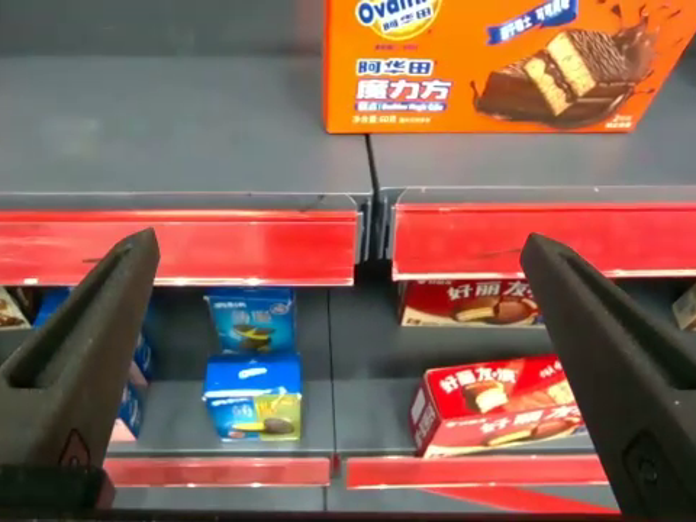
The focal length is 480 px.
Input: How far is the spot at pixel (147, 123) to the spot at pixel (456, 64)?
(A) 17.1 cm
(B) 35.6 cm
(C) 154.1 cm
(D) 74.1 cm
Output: (A) 17.1 cm
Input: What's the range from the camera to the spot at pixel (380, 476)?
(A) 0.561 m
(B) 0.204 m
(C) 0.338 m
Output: (A) 0.561 m
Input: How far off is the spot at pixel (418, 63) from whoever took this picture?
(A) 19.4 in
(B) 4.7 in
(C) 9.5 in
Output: (C) 9.5 in
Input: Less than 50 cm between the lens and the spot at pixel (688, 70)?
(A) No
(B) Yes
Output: (B) Yes
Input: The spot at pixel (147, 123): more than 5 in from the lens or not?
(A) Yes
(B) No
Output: (A) Yes
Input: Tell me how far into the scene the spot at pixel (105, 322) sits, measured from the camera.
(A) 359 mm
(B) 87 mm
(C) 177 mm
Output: (B) 87 mm
